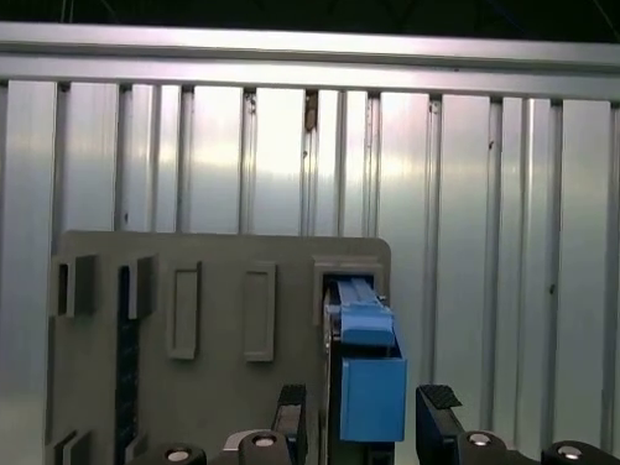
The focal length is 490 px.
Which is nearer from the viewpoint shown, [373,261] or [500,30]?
[373,261]

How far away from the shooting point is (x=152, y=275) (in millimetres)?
307

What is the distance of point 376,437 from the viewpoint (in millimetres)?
156

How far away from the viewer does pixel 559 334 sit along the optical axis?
314 millimetres

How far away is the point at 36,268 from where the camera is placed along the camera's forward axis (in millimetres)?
322

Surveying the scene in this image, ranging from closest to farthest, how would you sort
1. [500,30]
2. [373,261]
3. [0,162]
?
[373,261] → [0,162] → [500,30]

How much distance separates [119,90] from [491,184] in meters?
0.250

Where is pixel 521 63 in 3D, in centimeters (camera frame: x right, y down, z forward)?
(13.8, -11.0, 30.8)

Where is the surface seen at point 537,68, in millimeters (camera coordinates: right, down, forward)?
(149, -107, 309)

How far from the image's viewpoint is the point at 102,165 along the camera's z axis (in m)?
0.319

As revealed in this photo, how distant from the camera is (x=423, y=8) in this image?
1.133 metres

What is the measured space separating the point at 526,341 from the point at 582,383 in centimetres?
4.6

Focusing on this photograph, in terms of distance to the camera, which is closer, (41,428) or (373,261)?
(373,261)

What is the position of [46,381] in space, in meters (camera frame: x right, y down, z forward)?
(-0.168, 0.095, 0.322)

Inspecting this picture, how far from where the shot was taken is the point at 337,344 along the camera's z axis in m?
0.161

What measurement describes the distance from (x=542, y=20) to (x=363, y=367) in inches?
48.74

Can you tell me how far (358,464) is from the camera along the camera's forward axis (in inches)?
6.35

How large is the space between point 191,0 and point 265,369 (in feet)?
3.590

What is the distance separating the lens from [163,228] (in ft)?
1.041

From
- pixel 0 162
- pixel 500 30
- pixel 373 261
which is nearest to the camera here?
pixel 373 261

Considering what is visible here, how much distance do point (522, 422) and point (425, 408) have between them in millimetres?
214

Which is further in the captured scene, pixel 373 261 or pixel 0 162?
pixel 0 162

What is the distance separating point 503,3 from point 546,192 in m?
1.011
